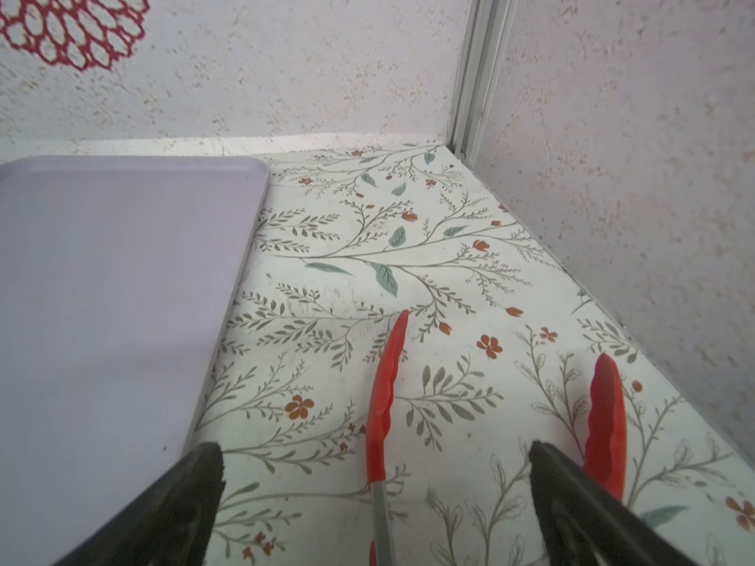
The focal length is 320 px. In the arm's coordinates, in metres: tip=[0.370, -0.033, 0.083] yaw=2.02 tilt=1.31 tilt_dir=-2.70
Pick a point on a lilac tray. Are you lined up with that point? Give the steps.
Lilac tray: at (82, 257)
Where the gripper would land if lowered straight down: (371, 529)
Error right in the image: about -0.226 m
Error up in the image: about 0.162 m
Image right, in the arm's axes = (cos(yaw), sin(yaw)) = (cos(2.02), sin(2.02)) = (-0.434, 0.901)
Image up, in the arm's axes = (-sin(yaw), cos(yaw)) = (-0.901, -0.434)
Move = error right * image right + error up * image up = -0.226 * (-0.434, 0.901) + 0.162 * (-0.901, -0.434) = (-0.048, -0.274) m
New position = tip + move = (0.370, -0.033) + (-0.048, -0.274) = (0.322, -0.307) m
Distance to move = sqrt((-0.048)^2 + (-0.274)^2) = 0.278 m
Lined up (within 0.02 m)? 0.278 >= 0.02, so no
